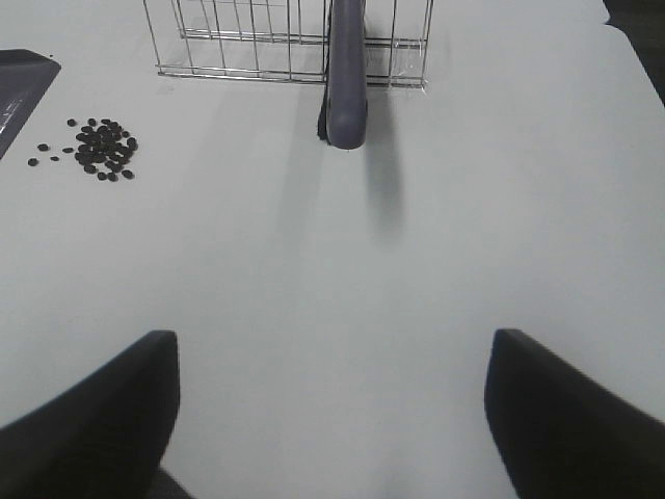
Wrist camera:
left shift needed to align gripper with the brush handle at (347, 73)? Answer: No.
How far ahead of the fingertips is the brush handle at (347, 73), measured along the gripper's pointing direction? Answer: 269mm from the fingertips.
